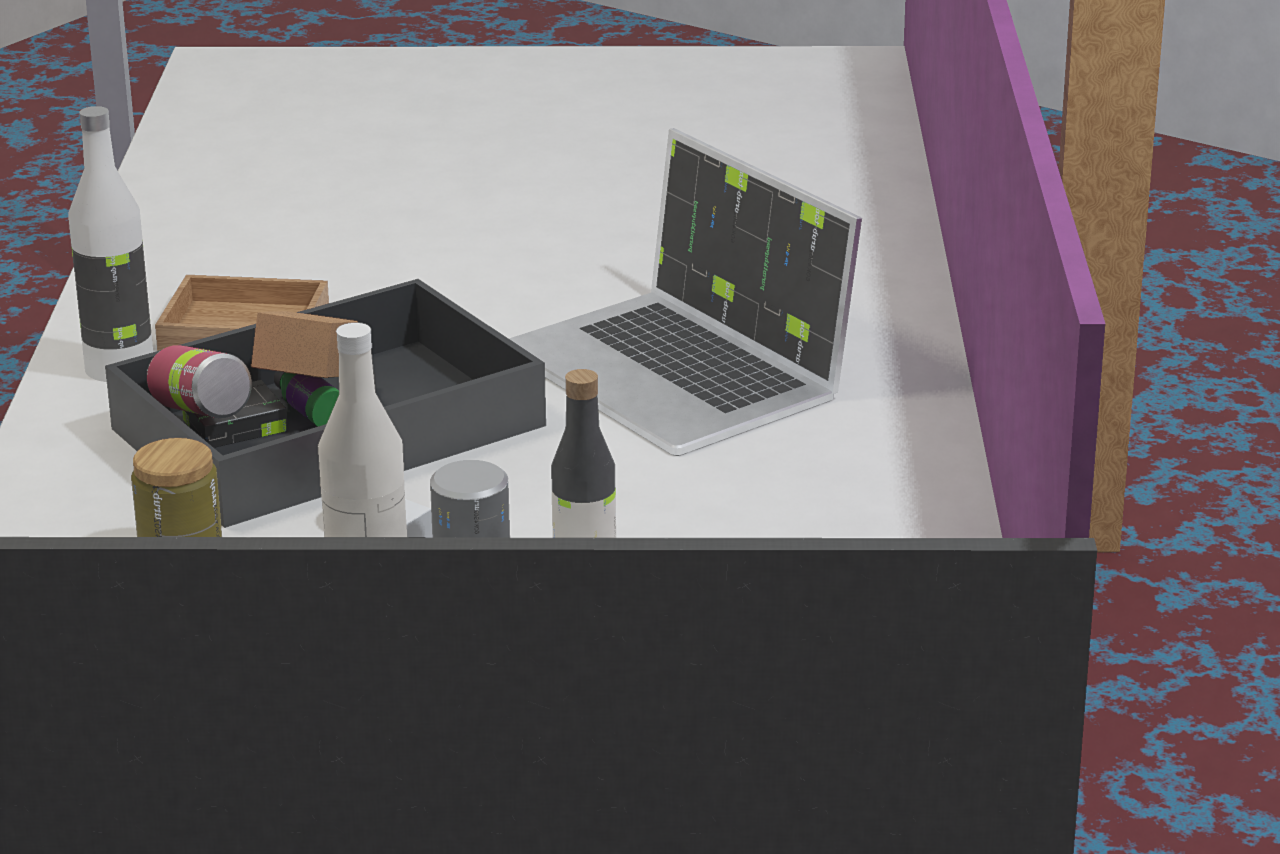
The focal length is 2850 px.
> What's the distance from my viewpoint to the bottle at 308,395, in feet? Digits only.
9.8
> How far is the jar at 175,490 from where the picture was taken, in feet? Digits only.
8.9
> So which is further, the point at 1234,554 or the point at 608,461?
point at 1234,554
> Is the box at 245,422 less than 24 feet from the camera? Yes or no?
Yes
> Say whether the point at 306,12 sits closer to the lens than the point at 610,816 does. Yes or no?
No
